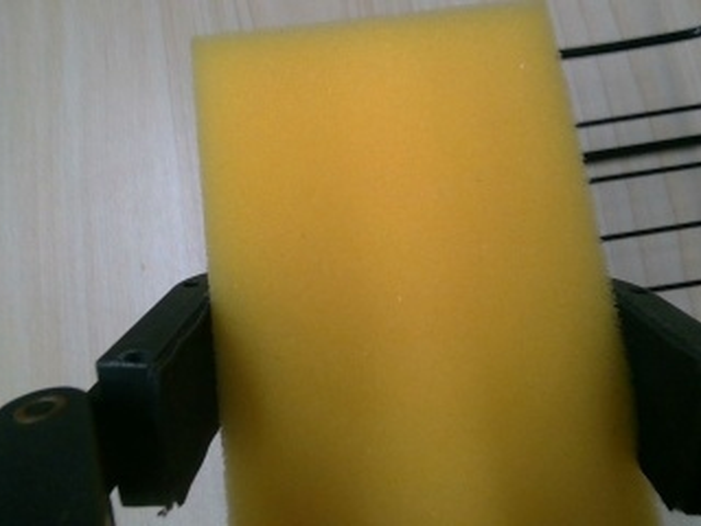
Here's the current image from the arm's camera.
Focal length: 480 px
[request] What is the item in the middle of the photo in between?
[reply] Two black gripper fingers
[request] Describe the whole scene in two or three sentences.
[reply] A yellow-orange rectangular foam block is held between two black gripper fingers. Behind it is a pale surface with wood grain, and several thin black bars are visible at the upper right.
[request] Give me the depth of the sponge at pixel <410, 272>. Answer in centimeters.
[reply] 7.6
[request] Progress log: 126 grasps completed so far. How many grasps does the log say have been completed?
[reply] 126 grasps
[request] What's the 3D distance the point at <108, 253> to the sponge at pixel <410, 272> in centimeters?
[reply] 14.9
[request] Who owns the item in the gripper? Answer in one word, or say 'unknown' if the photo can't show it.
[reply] Unknown
